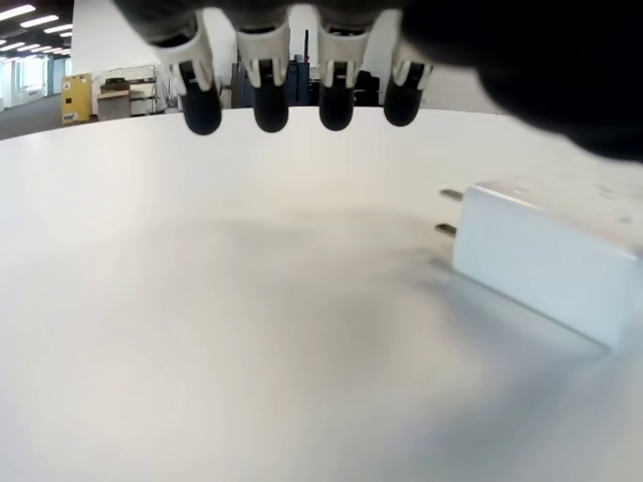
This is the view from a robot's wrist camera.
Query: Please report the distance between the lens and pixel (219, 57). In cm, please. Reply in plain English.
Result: Relative to the camera, pixel (219, 57) sits at a depth of 631.4 cm.
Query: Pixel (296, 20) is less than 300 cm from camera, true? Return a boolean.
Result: False
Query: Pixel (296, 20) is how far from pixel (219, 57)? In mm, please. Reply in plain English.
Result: The vector from pixel (219, 57) to pixel (296, 20) has a length of 1422 mm.
